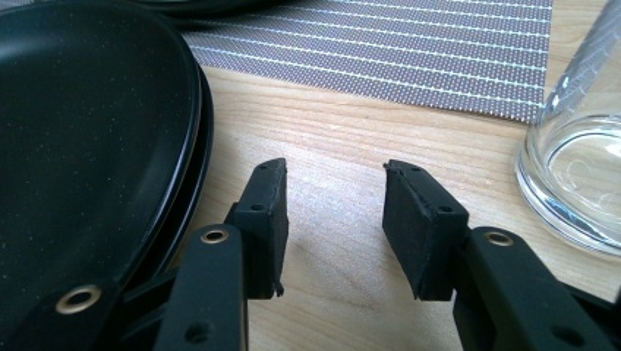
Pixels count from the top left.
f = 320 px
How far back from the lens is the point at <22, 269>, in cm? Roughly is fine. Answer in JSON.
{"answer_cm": 11}

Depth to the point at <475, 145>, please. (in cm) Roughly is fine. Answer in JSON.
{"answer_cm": 13}

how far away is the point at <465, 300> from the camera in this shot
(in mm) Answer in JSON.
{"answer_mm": 68}

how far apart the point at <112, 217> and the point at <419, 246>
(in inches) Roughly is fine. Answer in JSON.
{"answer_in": 4}

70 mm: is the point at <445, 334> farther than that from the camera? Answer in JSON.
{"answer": true}

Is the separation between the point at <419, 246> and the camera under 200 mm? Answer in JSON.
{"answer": true}

